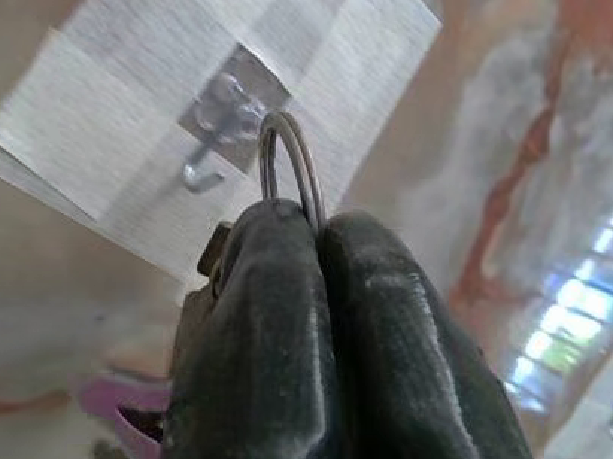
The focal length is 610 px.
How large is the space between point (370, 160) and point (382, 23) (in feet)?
0.13

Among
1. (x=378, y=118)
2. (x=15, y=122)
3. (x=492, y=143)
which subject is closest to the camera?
(x=15, y=122)

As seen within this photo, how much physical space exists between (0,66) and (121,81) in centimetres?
2.6

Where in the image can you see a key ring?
[291,163]

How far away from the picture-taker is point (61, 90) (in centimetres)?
12.9

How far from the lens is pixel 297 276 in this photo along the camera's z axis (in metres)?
0.07

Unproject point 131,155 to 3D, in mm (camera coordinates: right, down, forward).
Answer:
(-43, -18, 143)

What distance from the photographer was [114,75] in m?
0.13

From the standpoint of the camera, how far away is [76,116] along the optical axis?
133 mm

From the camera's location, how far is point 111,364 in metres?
0.17

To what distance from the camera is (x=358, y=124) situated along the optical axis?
178mm

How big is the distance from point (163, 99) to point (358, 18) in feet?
0.20

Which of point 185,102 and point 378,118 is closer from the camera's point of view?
point 185,102

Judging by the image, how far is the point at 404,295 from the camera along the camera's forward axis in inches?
2.75

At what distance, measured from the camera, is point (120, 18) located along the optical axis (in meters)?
0.13

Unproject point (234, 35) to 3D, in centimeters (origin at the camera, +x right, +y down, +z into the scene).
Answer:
(-1.8, -4.8, 14.6)

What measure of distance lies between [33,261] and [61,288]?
0.035ft

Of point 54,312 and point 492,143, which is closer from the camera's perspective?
point 54,312
